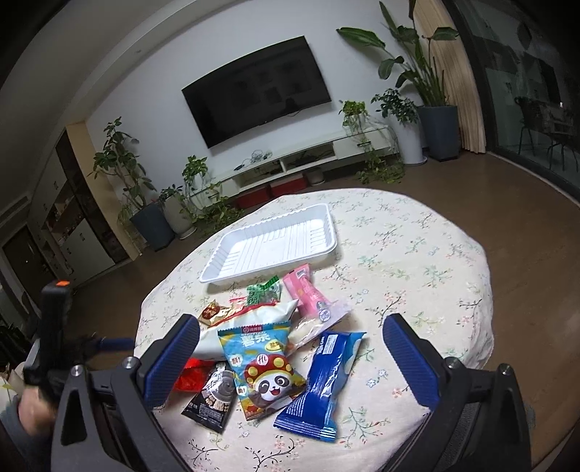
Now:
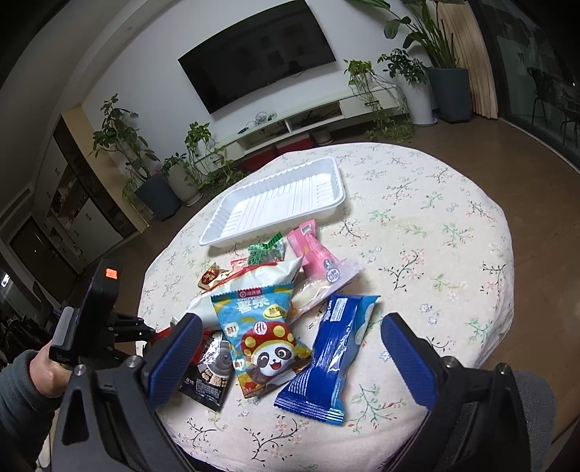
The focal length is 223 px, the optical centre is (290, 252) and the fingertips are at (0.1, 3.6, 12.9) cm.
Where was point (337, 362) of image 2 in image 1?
[329, 388]
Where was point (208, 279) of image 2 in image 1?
[209, 314]
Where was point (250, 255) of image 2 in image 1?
[249, 294]
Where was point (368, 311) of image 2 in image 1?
[356, 345]
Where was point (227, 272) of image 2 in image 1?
[227, 309]
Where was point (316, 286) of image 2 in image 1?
[310, 324]
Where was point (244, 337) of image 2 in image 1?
[247, 366]
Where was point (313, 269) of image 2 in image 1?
[307, 310]
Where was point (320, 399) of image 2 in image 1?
[315, 420]
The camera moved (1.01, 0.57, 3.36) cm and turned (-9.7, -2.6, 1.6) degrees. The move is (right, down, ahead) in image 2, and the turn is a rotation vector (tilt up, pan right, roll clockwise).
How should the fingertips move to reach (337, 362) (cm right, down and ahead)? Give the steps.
In image 1: (329, 388)
Lens distortion: too large to triangulate
Depth ≈ 15.6 cm
Right of the camera ≈ 3.7 cm
Down from the camera ≈ 8.6 cm
Offset = (right, down, depth) − fingertips = (3.7, 8.6, 15.6) − (0.1, 3.6, 12.9) = (3.6, 5.0, 2.7) cm
Between the fingers? no
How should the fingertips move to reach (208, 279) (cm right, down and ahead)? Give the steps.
In image 1: (209, 314)
Lens distortion: too large to triangulate
Depth ≈ 30.9 cm
Right of the camera ≈ -12.0 cm
Down from the camera ≈ 3.9 cm
Offset = (right, down, depth) − fingertips = (-12.0, 3.9, 30.9) − (0.1, 3.6, 12.9) = (-12.1, 0.3, 18.0) cm
Between the fingers? no
